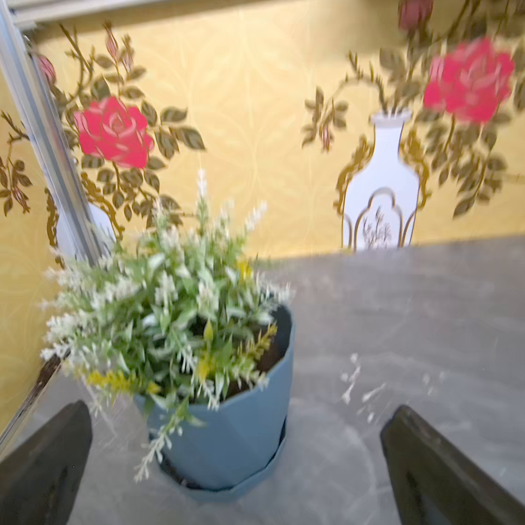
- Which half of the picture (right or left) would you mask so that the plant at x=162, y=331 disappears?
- left
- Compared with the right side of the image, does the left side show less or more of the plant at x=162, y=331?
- more
